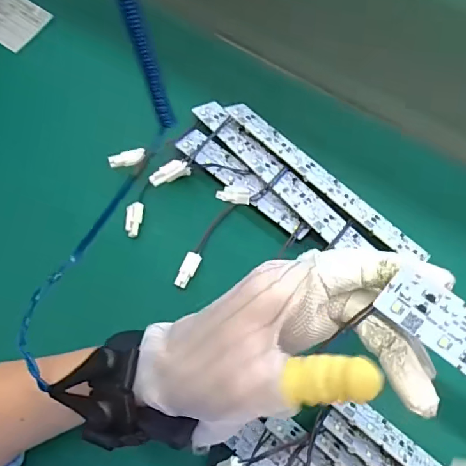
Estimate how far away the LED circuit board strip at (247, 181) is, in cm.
35.6
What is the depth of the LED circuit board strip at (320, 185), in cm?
35.2
